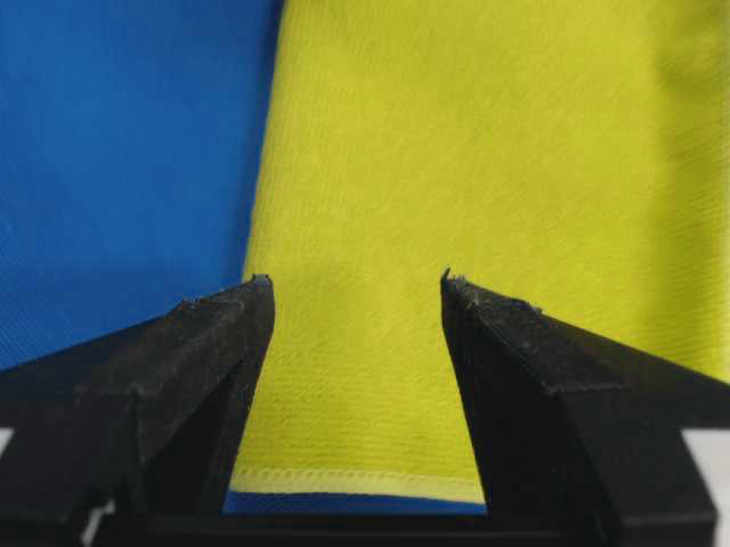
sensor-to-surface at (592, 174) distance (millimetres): 208
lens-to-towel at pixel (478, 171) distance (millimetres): 208
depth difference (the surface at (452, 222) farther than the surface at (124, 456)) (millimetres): 116
